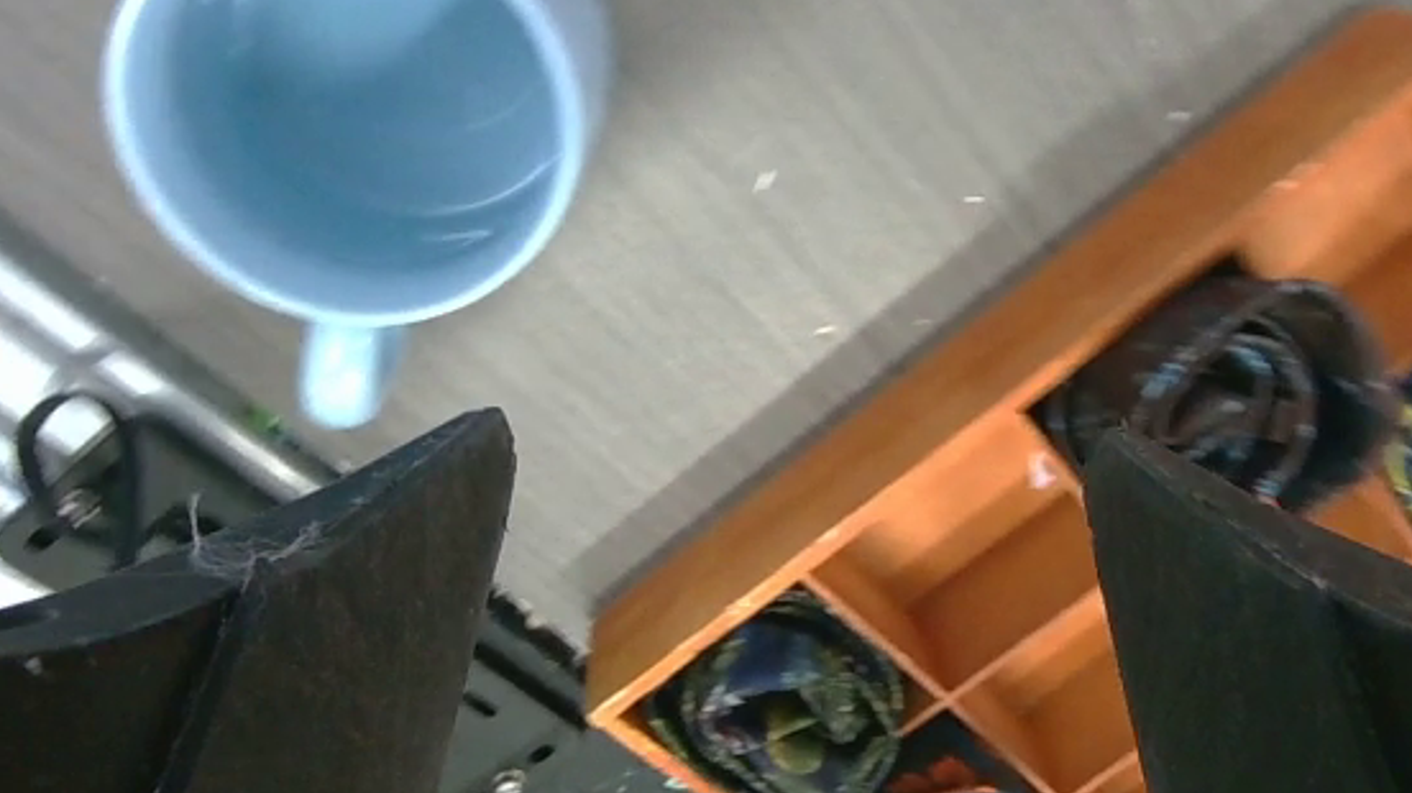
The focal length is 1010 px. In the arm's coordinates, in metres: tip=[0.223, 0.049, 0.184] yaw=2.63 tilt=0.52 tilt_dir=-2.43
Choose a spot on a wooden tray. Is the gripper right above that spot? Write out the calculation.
Wooden tray: at (1377, 175)
Going straight down, the gripper lands at: (692, 161)
Gap right in the image ≈ 0.238 m
Gap up in the image ≈ -0.009 m
Image right, in the arm's axes = (cos(yaw), sin(yaw)) = (cos(2.63), sin(2.63)) = (-0.872, 0.490)
Image up, in the arm's axes = (-sin(yaw), cos(yaw)) = (-0.490, -0.872)
Move = gap right × image right + gap up × image up = 0.238 × (-0.872, 0.490) + (-0.009) × (-0.490, -0.872) = (-0.203, 0.124) m
Goal = tip + move = (0.223, 0.049) + (-0.203, 0.124) = (0.020, 0.173) m
Distance to move = √((-0.203)² + 0.124²) = 0.238 m
Lined up (within 0.02 m)? 0.238 ≥ 0.02, so no
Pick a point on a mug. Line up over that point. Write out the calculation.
Mug: at (359, 65)
Going straight down, the gripper lands at: (692, 161)
Gap right in the image ≈ -0.092 m
Gap up in the image ≈ 0.032 m
Image right, in the arm's axes = (cos(yaw), sin(yaw)) = (cos(2.63), sin(2.63)) = (-0.872, 0.490)
Image up, in the arm's axes = (-sin(yaw), cos(yaw)) = (-0.490, -0.872)
Move = gap right × image right + gap up × image up = -0.092 × (-0.872, 0.490) + 0.032 × (-0.490, -0.872) = (0.065, -0.073) m
Goal = tip + move = (0.223, 0.049) + (0.065, -0.073) = (0.288, -0.024) m
Distance to move = √(0.065² + (-0.073)²) = 0.098 m
Lined up to begin with (within 0.02 m)? 0.098 ≥ 0.02, so no
